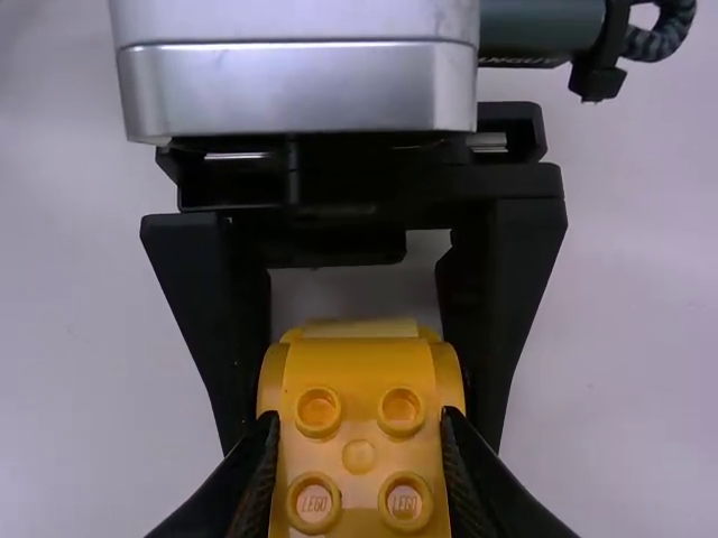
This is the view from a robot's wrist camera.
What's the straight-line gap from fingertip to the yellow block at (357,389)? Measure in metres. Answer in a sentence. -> From the end effector fingertips to the yellow block at (357,389) it is 0.011 m.
